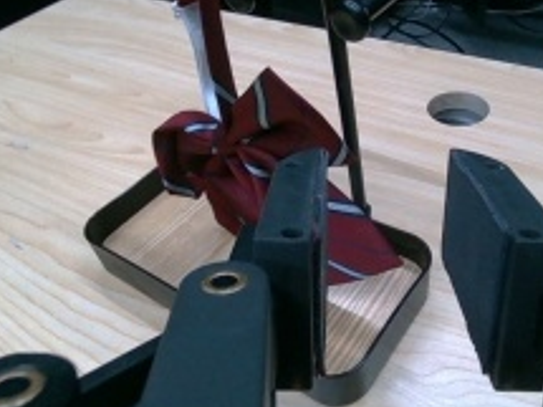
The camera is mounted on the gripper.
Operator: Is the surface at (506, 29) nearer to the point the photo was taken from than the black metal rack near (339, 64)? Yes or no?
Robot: no
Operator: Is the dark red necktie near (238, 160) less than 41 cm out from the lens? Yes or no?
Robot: yes
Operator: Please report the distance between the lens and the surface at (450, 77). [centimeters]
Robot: Estimated at 46.3 cm.
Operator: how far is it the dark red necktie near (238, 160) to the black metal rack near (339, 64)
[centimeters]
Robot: They're about 7.0 cm apart.
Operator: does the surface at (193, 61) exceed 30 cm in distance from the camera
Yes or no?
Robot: yes
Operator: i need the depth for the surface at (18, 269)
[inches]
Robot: Maybe 15.1 in.
